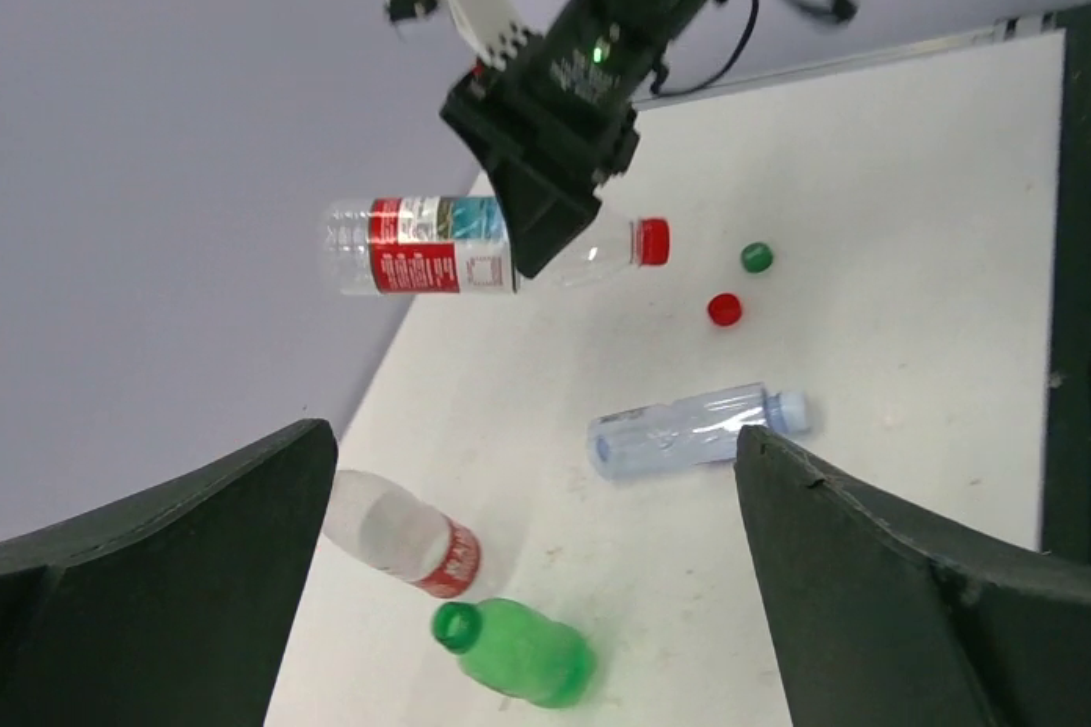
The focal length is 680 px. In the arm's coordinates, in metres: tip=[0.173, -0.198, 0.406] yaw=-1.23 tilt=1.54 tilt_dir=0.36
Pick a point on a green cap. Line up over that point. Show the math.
Green cap: pixel (455, 625)
Where the gripper would land: (859, 723)
Offset right in the picture ≈ -0.205 m
Offset up in the picture ≈ 0.048 m
Picture right, in the arm's axes = (cos(yaw), sin(yaw)) = (cos(-1.23), sin(-1.23)) = (0.334, -0.942)
Picture up, in the arm's axes = (-sin(yaw), cos(yaw)) = (0.942, 0.334)
Move = offset right * picture right + offset up * picture up = -0.205 * (0.334, -0.942) + 0.048 * (0.942, 0.334) = (-0.023, 0.209) m
Target = tip + move = (0.173, -0.198) + (-0.023, 0.209) = (0.150, 0.011) m
Distance to move = sqrt((-0.023)^2 + 0.209^2) = 0.210 m
Lined up before the move (within 0.02 m)? 0.210 >= 0.02, so no
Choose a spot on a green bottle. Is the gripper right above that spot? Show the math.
Green bottle: pixel (524, 655)
Where the gripper would land: (859, 723)
Offset right in the picture ≈ -0.183 m
Offset up in the picture ≈ 0.038 m
Picture right, in the arm's axes = (cos(yaw), sin(yaw)) = (cos(-1.23), sin(-1.23)) = (0.334, -0.942)
Picture up, in the arm's axes = (-sin(yaw), cos(yaw)) = (0.942, 0.334)
Move = offset right * picture right + offset up * picture up = -0.183 * (0.334, -0.942) + 0.038 * (0.942, 0.334) = (-0.025, 0.185) m
Target = tip + move = (0.173, -0.198) + (-0.025, 0.185) = (0.148, -0.013) m
Distance to move = sqrt((-0.025)^2 + 0.185^2) = 0.187 m
Lined up (within 0.02 m)? 0.187 >= 0.02, so no
